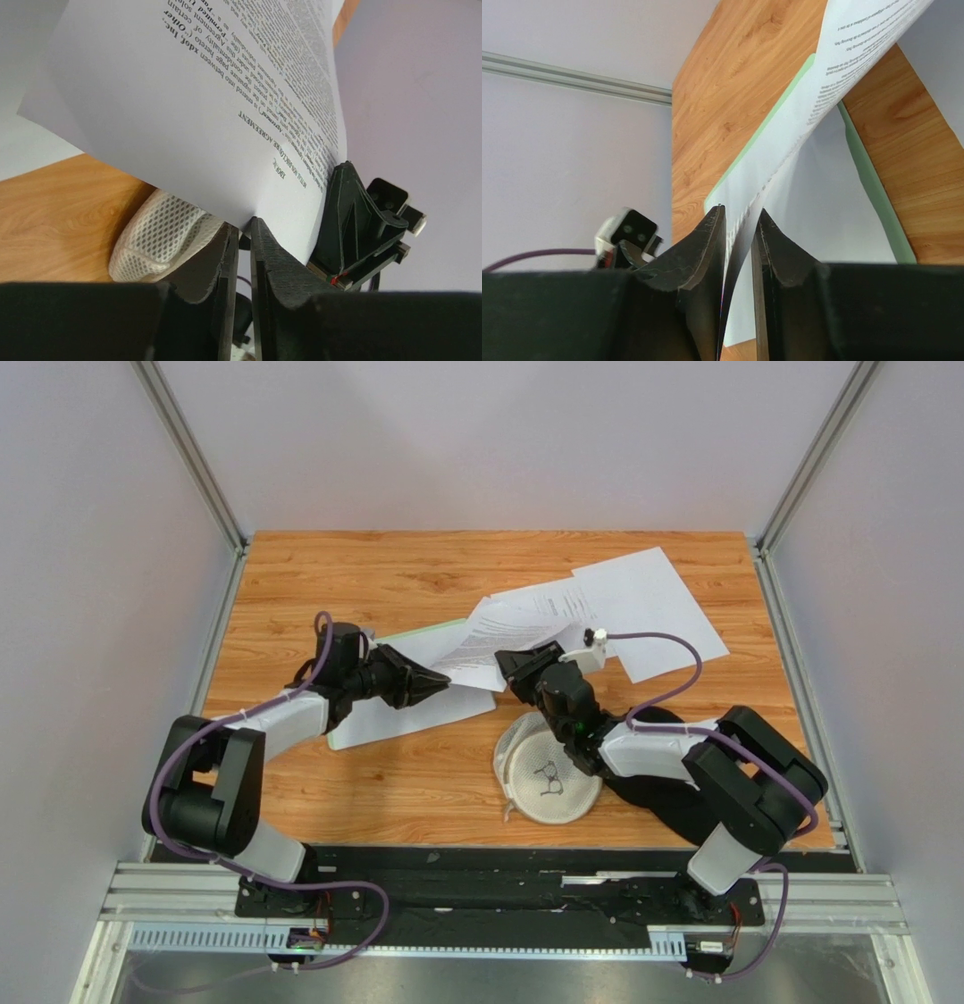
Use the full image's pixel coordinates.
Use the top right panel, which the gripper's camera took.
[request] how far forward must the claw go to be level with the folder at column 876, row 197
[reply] ~0.058 meters
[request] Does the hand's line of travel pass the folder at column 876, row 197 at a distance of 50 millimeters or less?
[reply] no
